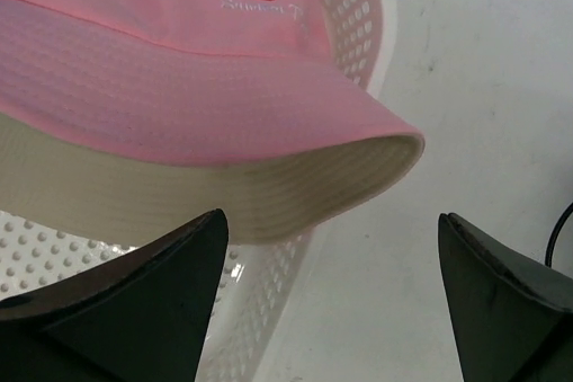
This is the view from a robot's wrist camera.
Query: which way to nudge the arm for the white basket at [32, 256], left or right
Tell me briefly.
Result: For alignment with the white basket at [32, 256], the direction of travel is left.
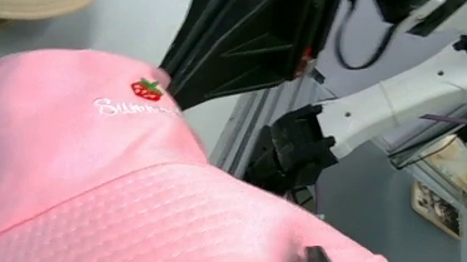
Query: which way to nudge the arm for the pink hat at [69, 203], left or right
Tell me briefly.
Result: For alignment with the pink hat at [69, 203], the direction of travel is left.
